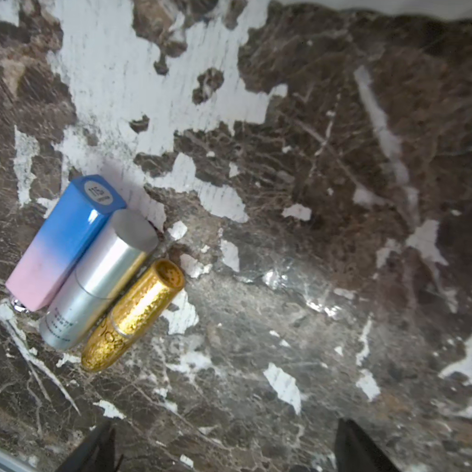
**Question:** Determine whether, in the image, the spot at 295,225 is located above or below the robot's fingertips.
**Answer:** The spot at 295,225 appears above the robot's fingertips in the image.

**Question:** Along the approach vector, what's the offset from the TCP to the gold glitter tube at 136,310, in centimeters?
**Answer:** Around 4.7 cm to go.

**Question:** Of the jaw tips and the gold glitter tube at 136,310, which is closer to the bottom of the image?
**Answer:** The jaw tips are nearer the bottom of the image than the gold glitter tube at 136,310.

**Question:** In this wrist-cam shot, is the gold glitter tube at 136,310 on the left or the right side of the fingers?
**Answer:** Going by the photo, left.

